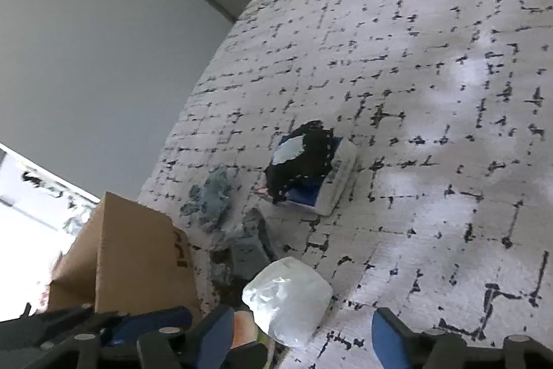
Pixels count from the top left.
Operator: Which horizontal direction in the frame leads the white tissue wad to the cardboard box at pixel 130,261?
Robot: Left
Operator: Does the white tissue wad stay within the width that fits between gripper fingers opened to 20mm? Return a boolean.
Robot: False
